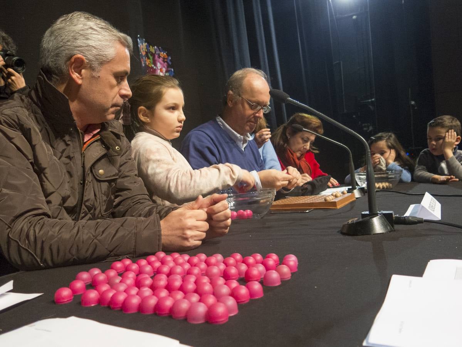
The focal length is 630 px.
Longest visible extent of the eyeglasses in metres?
0.17 meters

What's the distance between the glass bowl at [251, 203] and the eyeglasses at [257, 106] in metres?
0.92 meters

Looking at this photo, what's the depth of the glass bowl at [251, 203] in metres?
2.14 meters

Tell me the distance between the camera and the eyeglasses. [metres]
2.96 meters

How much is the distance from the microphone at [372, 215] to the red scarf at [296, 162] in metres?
2.17 meters

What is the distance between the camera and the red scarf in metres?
3.94 meters

